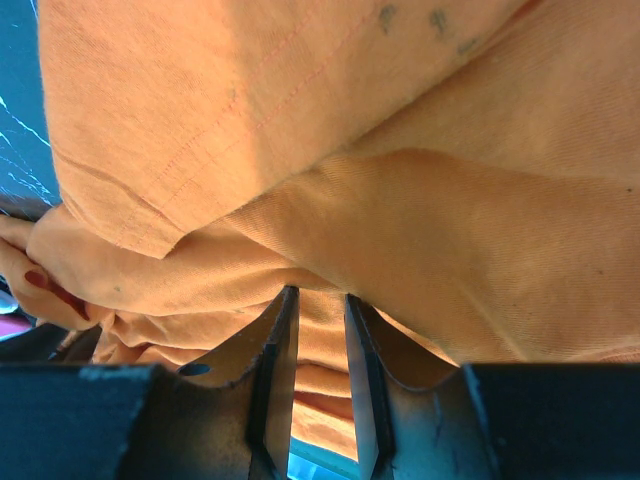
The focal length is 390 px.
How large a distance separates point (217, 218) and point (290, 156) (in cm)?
4.1

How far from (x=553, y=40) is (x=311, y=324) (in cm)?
12.6

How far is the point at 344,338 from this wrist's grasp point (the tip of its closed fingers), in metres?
0.027

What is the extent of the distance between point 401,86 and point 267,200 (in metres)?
0.058

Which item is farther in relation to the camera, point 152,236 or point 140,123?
point 152,236

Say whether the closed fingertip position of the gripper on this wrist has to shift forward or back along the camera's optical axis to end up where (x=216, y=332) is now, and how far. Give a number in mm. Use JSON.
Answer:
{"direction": "forward", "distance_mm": 75}

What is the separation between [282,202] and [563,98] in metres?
0.075

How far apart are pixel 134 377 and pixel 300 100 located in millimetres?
65

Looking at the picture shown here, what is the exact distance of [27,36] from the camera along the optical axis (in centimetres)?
11.5

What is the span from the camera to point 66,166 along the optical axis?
125 millimetres

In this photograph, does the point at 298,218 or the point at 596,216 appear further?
the point at 298,218

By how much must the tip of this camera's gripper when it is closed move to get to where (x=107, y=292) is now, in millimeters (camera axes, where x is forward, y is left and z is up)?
(59, 114, -6)

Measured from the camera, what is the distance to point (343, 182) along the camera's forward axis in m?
0.105

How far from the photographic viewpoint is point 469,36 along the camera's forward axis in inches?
2.50

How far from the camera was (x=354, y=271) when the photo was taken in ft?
0.394

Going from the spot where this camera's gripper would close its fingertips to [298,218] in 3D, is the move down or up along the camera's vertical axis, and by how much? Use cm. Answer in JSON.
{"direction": "up", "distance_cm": 2.7}

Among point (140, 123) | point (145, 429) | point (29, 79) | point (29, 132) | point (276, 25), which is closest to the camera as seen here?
point (145, 429)

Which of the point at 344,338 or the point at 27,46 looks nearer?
the point at 27,46

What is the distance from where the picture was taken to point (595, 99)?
67mm

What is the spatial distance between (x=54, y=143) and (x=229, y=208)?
59 mm

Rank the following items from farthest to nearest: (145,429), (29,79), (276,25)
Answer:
1. (29,79)
2. (276,25)
3. (145,429)

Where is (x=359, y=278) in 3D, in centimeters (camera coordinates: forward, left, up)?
(12.1, -1.1, -1.1)

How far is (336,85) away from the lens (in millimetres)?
77

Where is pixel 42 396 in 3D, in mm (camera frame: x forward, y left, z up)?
(33, 24, -13)

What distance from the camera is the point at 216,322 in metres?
0.217

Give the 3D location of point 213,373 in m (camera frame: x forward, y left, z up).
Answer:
(0.071, 0.020, -0.023)

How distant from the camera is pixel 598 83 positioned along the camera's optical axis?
0.065m
